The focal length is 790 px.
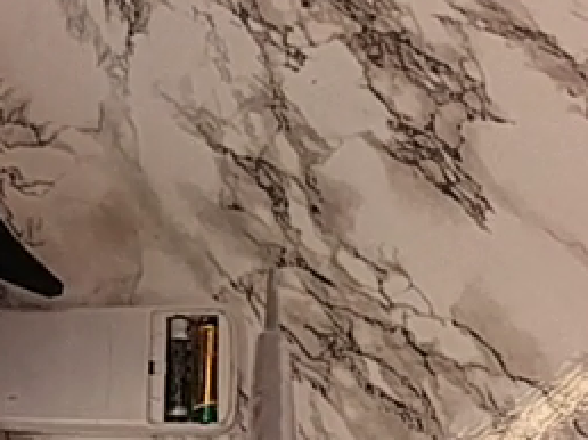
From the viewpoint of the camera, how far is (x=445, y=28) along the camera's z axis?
394 mm

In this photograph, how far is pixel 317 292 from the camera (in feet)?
1.12

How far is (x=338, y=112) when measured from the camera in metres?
0.38

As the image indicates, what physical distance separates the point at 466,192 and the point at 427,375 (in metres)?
0.09

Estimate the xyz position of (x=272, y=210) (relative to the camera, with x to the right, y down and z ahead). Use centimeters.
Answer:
(-1.0, -0.4, 35.8)

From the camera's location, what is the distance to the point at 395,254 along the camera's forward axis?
34.6 cm

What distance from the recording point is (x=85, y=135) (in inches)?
15.04

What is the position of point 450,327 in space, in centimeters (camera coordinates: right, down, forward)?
(6.7, 4.6, 33.1)

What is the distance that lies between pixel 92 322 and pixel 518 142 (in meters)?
0.21

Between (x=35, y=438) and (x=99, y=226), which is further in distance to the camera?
(x=99, y=226)

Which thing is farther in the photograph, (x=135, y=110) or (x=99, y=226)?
(x=135, y=110)

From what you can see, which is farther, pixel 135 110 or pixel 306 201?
pixel 135 110

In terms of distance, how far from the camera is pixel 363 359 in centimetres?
32.8

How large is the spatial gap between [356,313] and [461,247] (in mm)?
56

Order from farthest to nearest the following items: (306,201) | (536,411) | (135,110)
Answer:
(135,110) → (306,201) → (536,411)

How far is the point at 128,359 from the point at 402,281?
121 millimetres

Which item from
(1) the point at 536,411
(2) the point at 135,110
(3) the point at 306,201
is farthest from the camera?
(2) the point at 135,110

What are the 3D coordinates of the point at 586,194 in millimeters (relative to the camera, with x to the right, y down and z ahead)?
(137, -11, 351)

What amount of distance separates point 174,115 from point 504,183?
0.16 meters

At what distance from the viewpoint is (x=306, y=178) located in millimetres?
363

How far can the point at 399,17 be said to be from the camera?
398mm

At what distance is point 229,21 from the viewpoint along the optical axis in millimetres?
404

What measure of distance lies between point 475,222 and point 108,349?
0.559 ft
